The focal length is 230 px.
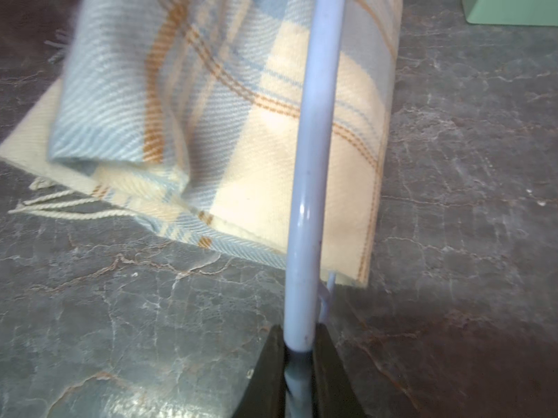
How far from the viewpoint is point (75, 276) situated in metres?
0.177

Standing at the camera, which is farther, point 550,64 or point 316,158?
point 550,64

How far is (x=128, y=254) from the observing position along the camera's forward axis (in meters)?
0.178

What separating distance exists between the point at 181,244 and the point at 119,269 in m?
0.045

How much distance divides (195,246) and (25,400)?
12.4cm

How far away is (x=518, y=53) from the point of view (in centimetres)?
21.0

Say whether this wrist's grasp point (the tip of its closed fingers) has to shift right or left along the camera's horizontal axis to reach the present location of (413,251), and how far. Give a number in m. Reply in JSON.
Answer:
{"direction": "right", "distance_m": 0.086}

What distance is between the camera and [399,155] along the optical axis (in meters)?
0.184

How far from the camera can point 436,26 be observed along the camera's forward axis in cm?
23.3

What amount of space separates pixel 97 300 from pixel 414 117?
277 millimetres

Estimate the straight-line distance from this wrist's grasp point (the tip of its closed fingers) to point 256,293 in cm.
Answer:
6.7

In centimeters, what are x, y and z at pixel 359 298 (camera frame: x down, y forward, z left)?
(5.5, 15.1, -5.3)

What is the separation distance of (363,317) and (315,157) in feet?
0.382

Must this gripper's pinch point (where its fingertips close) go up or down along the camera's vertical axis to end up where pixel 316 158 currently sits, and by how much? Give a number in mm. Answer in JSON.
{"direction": "up", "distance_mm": 64}

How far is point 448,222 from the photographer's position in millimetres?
162

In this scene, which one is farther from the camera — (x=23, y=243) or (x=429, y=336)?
(x=23, y=243)

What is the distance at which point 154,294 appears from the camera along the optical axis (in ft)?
0.545

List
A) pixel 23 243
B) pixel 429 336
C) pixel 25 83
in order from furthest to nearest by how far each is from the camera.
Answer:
pixel 25 83, pixel 23 243, pixel 429 336

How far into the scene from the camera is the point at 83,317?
0.166 metres

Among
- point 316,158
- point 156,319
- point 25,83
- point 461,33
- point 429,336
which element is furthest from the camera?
point 25,83

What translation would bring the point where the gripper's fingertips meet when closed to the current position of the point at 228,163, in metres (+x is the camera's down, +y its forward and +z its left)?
(-0.072, 0.029, 0.033)

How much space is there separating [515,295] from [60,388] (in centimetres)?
28.8

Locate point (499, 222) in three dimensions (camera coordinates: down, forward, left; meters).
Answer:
(0.009, 0.158, -0.159)

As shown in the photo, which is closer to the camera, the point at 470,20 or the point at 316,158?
the point at 316,158

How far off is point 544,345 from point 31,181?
0.385 meters

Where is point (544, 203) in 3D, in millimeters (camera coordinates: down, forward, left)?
(-4, 159, -196)

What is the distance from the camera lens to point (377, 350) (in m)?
0.140
